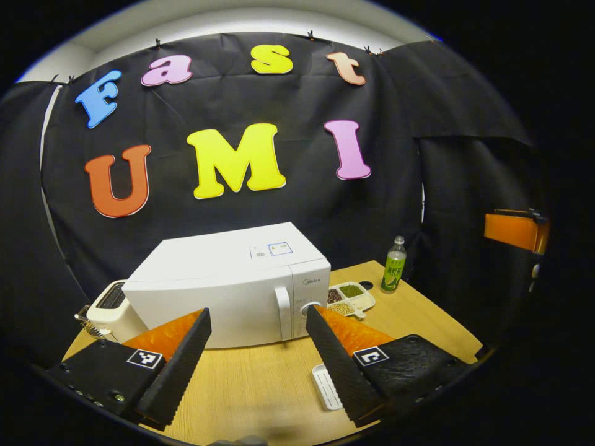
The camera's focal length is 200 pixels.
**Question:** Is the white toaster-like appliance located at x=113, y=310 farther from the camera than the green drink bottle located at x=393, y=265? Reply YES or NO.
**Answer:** NO

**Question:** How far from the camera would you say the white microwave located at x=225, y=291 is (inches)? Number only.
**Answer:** 11.2

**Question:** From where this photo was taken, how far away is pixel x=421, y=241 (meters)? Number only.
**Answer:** 0.843

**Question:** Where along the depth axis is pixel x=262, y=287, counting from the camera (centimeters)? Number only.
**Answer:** 30.4

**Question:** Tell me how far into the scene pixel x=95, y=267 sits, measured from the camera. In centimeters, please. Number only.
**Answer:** 46.2

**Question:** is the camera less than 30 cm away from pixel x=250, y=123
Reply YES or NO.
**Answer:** NO

